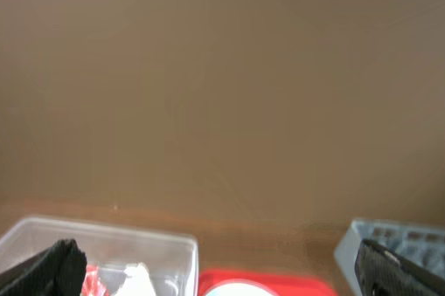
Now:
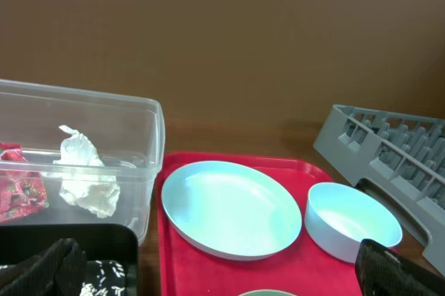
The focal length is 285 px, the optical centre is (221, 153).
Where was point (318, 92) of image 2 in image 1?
[341, 202]
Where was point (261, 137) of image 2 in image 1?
[285, 244]
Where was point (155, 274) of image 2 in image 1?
out of view
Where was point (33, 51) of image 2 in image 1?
[108, 173]
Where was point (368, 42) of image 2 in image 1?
[388, 164]
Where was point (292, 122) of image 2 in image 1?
[316, 226]
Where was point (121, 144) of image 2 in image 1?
[166, 266]
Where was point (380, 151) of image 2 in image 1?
hidden
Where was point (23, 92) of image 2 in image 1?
[102, 234]
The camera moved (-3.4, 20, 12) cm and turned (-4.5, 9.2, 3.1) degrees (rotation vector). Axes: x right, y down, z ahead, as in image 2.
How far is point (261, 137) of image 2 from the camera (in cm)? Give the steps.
Same point in image 1: (285, 244)
Lens distortion: small
With the camera's turn undone = (285, 244) rotated by (4.5, -9.2, -3.1) degrees = (241, 216)
Parallax in y = 216 − 137 = 79 px
Pixels from centre = 216 − 153 = 63 px
Depth = (focal length × move down − pixels from centre × move ahead) ÷ parallax = (285 × 20 − 63 × 12) ÷ 79 = (5700 − 756) ÷ 79 = 4944 ÷ 79 = 62.6 cm
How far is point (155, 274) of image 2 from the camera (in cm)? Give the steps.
Same point in image 1: out of view, so can't triangulate
Depth ≈ 28.1 cm
